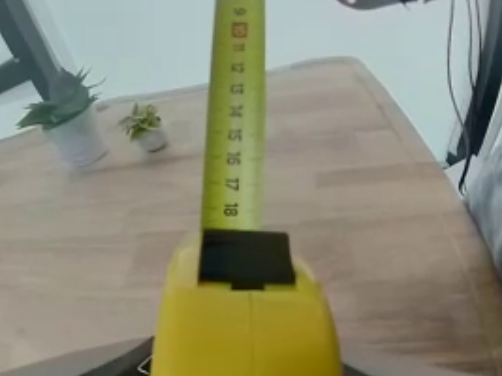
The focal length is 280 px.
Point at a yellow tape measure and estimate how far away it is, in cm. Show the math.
Position in the image: (232, 198)
Edge pixels: (210, 62), (263, 64)
Size in pixels = √((263 − 210)² + (64 − 62)²) = 53 px
True size ≈ 2.4 cm
Depth = focal length × true size ÷ size in pixels = 280 × 2.4 ÷ 53 = 12.7 cm
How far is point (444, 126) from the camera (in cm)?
96.3
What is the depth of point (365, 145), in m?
0.364
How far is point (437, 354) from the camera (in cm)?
17.6
